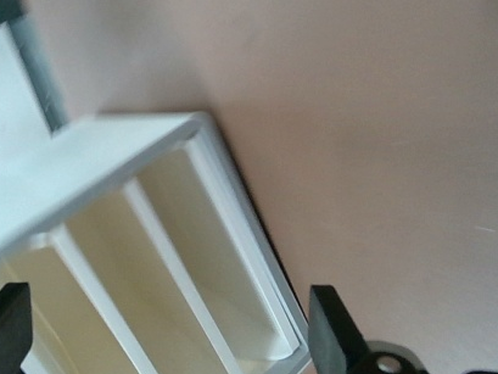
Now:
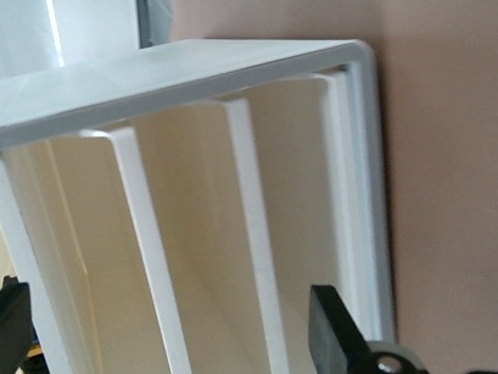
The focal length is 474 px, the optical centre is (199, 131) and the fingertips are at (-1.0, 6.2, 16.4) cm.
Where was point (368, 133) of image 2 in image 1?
[227, 171]
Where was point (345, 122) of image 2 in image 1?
[210, 168]
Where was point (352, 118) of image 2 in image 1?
[214, 164]
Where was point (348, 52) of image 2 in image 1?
[194, 123]
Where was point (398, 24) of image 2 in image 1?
[218, 95]
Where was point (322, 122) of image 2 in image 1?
[196, 176]
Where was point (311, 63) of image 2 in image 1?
[172, 138]
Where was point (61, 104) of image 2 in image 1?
[7, 227]
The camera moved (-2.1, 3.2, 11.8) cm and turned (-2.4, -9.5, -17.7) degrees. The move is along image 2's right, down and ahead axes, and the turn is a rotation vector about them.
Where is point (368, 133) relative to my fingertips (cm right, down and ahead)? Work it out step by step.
Same point in image 1: (227, 171)
Lens distortion: small
Corrected for the turn = (227, 171) rotated by (2.4, 9.5, 17.7) degrees = (295, 171)
Shift in x = 295 - 368 = -73 px
Pixels from centre = 295 - 199 = 96 px
Depth = (focal length * move right - pixels from centre * move ahead) / shift = (474 * (-2.1) - 96 * 11.8) / (-73) = (-995.4 - 1132.8) / (-73) = -2128.2 / (-73) = 29.2 cm
Right of the camera = (x - centre x) * depth / focal length = (368 - 199) * 29.2 / 474 = 10.4 cm
Down from the camera = (y - centre y) * depth / focal length = (133 - 131) * 29.2 / 474 = 0.1 cm
From the fingertips = (right, down, depth) - fingertips = (10.4, 0.1, 29.2) - (-1.0, 6.2, 16.4) = (11.4, -6.1, 12.8) cm
Between the fingers? no
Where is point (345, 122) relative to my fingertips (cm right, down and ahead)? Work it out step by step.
Same point in image 1: (210, 168)
Lens distortion: small
Corrected for the turn = (210, 168) rotated by (2.4, 9.5, 17.7) degrees = (279, 163)
Shift in x = 279 - 345 = -66 px
Pixels from centre = 279 - 199 = 80 px
Depth = (focal length * move right - pixels from centre * move ahead) / shift = (474 * (-2.1) - 80 * 11.8) / (-66) = (-995.4 - 944) / (-66) = -1939.4 / (-66) = 29.4 cm
Right of the camera = (x - centre x) * depth / focal length = (345 - 199) * 29.4 / 474 = 9.1 cm
Down from the camera = (y - centre y) * depth / focal length = (122 - 131) * 29.4 / 474 = -0.6 cm
From the fingertips = (right, down, depth) - fingertips = (9.1, -0.6, 29.4) - (-1.0, 6.2, 16.4) = (10.1, -6.8, 13.0) cm
Between the fingers? no
